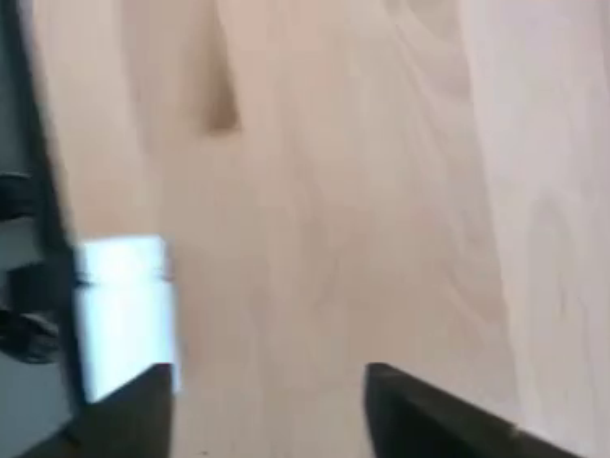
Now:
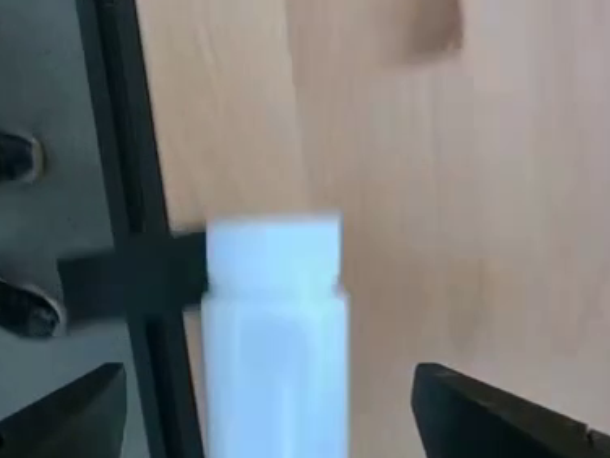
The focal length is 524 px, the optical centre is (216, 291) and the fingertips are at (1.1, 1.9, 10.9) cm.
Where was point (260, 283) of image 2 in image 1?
[119, 277]
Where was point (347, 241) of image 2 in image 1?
[172, 253]
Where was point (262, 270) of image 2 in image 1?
[120, 270]
